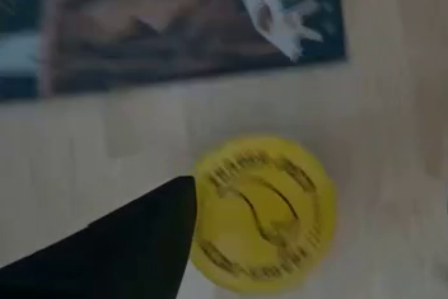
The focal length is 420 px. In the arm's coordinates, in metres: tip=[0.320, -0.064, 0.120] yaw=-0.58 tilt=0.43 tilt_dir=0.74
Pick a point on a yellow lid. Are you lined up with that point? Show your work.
Yellow lid: pixel (267, 206)
Where the gripper would land: (312, 188)
Gap right in the image ~ -0.013 m
Gap up in the image ~ -0.005 m
Image right, in the arm's axes = (cos(yaw), sin(yaw)) = (cos(-0.58), sin(-0.58)) = (0.836, -0.548)
Image up, in the arm's axes = (-sin(yaw), cos(yaw)) = (0.548, 0.836)
Move = gap right * image right + gap up * image up = -0.013 * (0.836, -0.548) + (-0.005) * (0.548, 0.836) = (-0.014, 0.003) m
Goal = tip + move = (0.320, -0.064) + (-0.014, 0.003) = (0.306, -0.061) m
Distance to move = sqrt((-0.014)**2 + 0.003**2) = 0.014 m
Lined up (within 0.02 m)? 0.014 < 0.02, so yes
